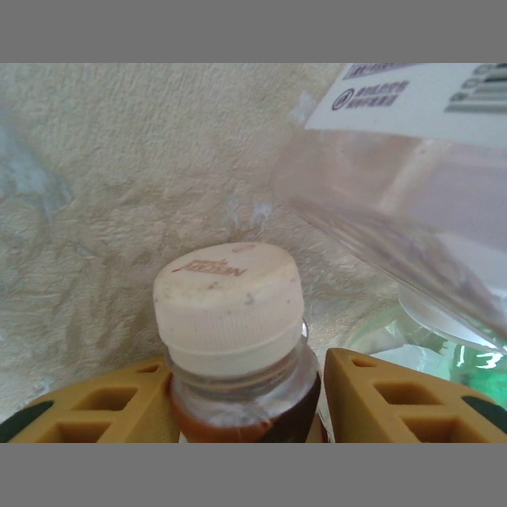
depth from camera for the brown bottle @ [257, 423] roughly 6.5 centimeters
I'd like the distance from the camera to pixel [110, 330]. roughly 8.1 centimeters
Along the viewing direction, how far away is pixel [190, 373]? roughly 6.6 centimeters
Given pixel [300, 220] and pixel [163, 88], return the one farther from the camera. pixel [300, 220]
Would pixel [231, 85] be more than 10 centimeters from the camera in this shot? no
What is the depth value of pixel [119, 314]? roughly 8.0 centimeters
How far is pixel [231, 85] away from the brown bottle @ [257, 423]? roughly 7.4 centimeters
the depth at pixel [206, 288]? roughly 6.2 centimeters
